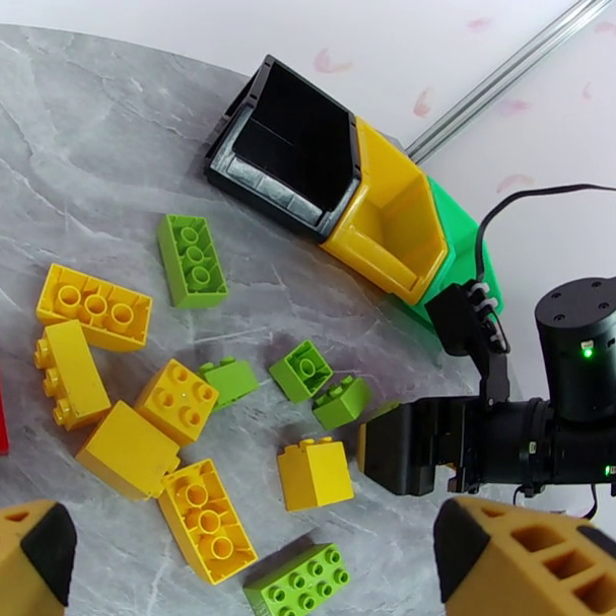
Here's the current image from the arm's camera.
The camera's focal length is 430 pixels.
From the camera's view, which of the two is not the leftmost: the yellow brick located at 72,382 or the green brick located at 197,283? The green brick.
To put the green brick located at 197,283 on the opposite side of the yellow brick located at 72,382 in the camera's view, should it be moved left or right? Left.
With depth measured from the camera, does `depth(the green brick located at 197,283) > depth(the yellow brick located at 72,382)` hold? Yes.
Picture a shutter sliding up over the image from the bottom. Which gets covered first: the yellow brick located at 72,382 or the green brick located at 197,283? The yellow brick.
